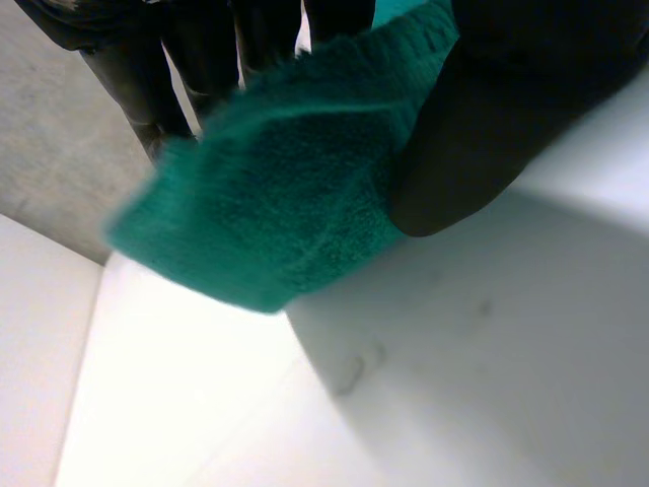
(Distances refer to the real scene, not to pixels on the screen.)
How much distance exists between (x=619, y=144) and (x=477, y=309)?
0.071m

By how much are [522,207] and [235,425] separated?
0.152 m

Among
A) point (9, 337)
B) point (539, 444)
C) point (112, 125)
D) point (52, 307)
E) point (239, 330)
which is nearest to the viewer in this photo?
point (539, 444)

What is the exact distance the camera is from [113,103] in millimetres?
574

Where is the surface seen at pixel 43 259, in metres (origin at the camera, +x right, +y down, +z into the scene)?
(-0.390, 0.017, 0.545)

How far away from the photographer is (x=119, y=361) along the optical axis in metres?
0.357

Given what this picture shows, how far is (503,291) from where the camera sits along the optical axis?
0.125m

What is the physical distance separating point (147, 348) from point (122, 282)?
0.713 ft

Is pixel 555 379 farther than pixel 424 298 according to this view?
No

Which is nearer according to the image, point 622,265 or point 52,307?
point 622,265

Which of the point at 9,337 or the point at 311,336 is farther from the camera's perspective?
the point at 9,337

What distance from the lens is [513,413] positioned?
105 mm

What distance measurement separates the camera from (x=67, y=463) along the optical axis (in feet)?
1.033

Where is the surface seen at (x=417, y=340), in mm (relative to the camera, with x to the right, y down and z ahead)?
(32, 32, 137)

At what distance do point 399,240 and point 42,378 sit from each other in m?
0.392

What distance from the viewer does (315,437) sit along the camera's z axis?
0.476 ft

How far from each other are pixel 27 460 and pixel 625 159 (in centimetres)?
42.7

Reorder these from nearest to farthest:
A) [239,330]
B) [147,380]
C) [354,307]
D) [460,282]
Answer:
[460,282] → [354,307] → [239,330] → [147,380]

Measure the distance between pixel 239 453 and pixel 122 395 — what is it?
0.607ft

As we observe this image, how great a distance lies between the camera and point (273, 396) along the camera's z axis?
175mm

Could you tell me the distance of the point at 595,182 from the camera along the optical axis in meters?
0.126

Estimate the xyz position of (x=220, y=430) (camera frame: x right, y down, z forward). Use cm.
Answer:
(-5.0, 8.8, 19.0)

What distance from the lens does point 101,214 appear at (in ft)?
2.059
